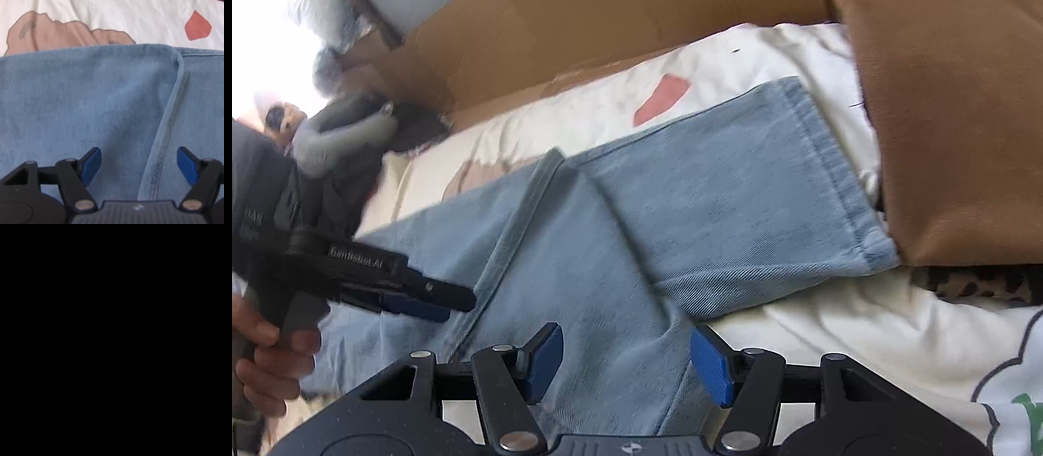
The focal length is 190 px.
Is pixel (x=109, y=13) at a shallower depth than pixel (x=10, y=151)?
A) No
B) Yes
A
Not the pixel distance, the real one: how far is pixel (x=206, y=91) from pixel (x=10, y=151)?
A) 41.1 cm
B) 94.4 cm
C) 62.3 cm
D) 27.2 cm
D
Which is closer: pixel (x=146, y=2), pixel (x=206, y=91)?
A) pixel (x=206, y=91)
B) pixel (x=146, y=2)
A
